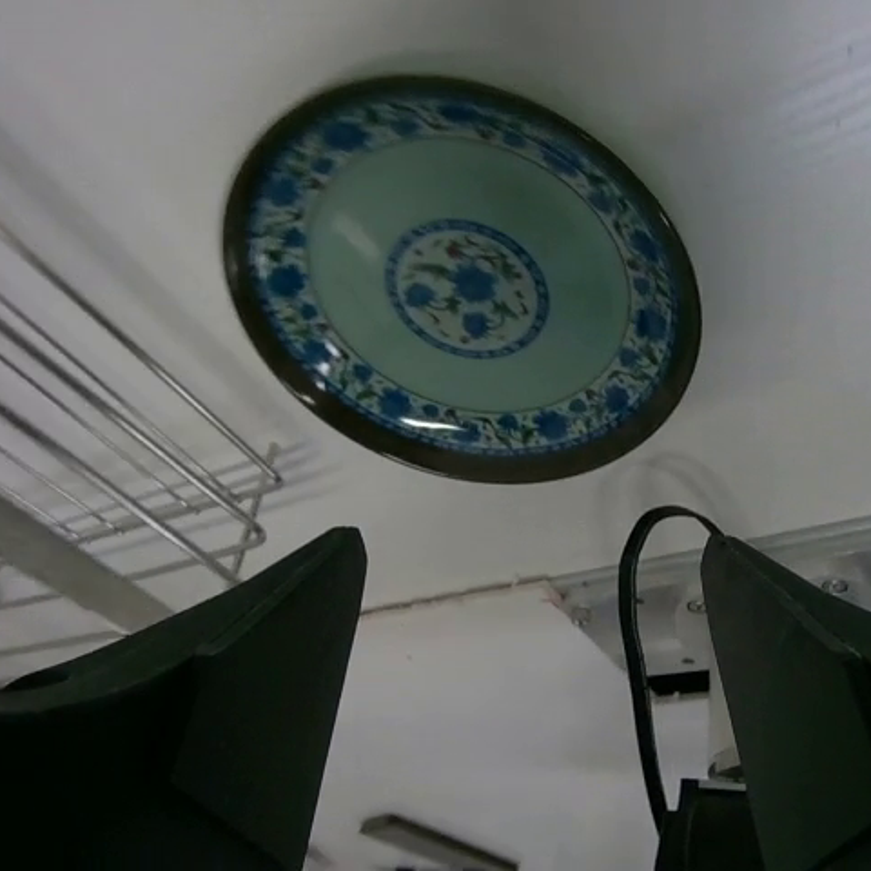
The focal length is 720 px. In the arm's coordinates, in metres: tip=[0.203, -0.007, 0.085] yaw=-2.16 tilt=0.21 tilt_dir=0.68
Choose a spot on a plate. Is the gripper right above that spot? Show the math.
Plate: pixel (458, 276)
Going straight down, the gripper lands at: (595, 279)
Gap right in the picture ≈ -0.043 m
Gap up in the picture ≈ -0.004 m
Picture right, in the arm's axes = (cos(yaw), sin(yaw)) = (cos(-2.16), sin(-2.16)) = (-0.556, -0.831)
Picture up, in the arm's axes = (-sin(yaw), cos(yaw)) = (0.831, -0.556)
Move = gap right · picture right + gap up · picture up = -0.043 · (-0.556, -0.831) + (-0.004) · (0.831, -0.556) = (0.021, 0.038) m
New position = tip + move = (0.203, -0.007) + (0.021, 0.038) = (0.224, 0.031) m
Distance to move = √(0.021² + 0.038²) = 0.043 m
Lined up (within 0.02 m)? 0.043 ≥ 0.02, so no
